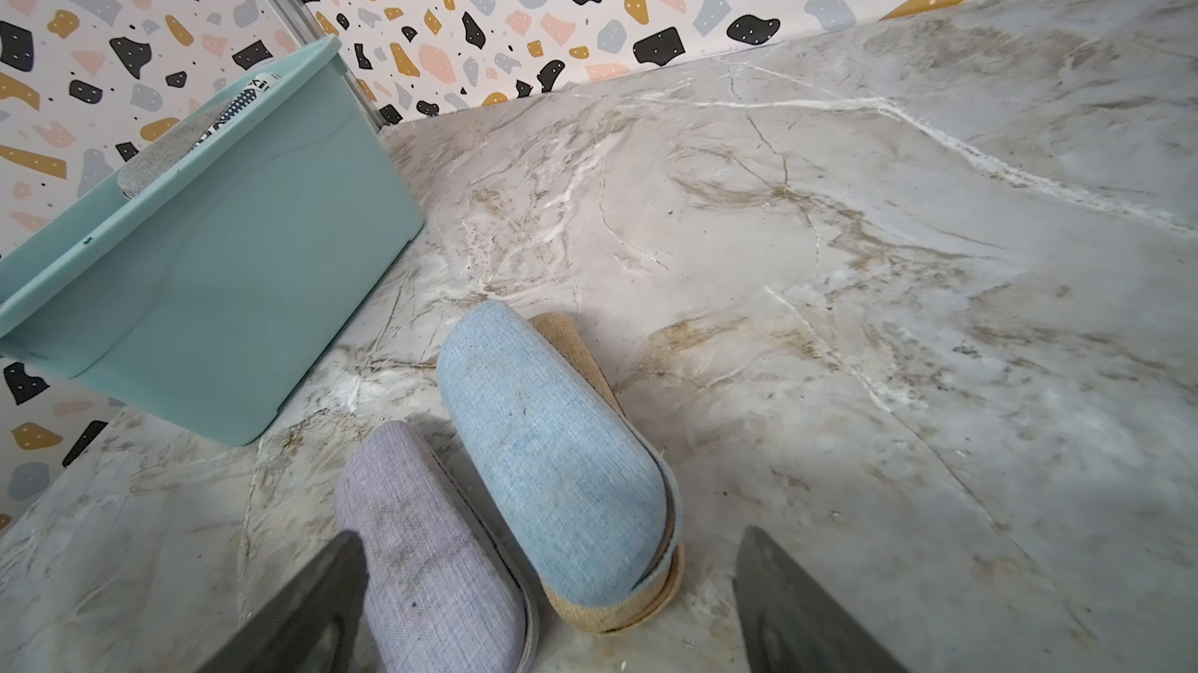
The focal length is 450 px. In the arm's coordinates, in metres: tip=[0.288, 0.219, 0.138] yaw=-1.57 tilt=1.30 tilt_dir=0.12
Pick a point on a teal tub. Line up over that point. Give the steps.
Teal tub: at (181, 296)
Where the gripper would land: (679, 667)
Error right in the picture ≈ -0.278 m
Error up in the picture ≈ 0.187 m
Picture right, in the arm's axes = (cos(yaw), sin(yaw)) = (cos(-1.57), sin(-1.57)) = (0.001, -1.000)
Picture up, in the arm's axes = (-sin(yaw), cos(yaw)) = (1.000, 0.001)
Move = error right · picture right + error up · picture up = -0.278 · (0.001, -1.000) + 0.187 · (1.000, 0.001) = (0.187, 0.278) m
New position = tip + move = (0.288, 0.219) + (0.187, 0.278) = (0.475, 0.497) m
Distance to move = √(0.187² + 0.278²) = 0.335 m
Already lined up (within 0.02 m)? 0.335 ≥ 0.02, so no
